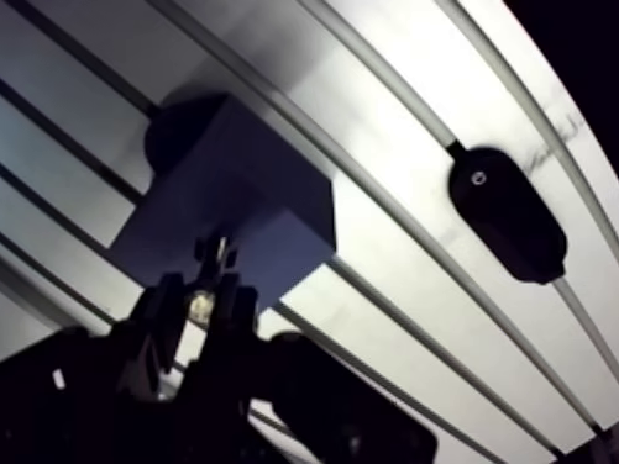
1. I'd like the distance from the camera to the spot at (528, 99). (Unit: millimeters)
Around 241 mm.
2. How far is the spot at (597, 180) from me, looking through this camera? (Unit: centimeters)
Around 25.8 cm.
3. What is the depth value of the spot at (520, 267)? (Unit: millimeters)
Around 267 mm.
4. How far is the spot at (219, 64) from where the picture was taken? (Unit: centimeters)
Around 22.9 cm.
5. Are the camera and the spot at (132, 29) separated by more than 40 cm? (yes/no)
No.
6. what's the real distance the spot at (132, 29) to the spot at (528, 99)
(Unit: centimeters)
Around 21.8 cm.
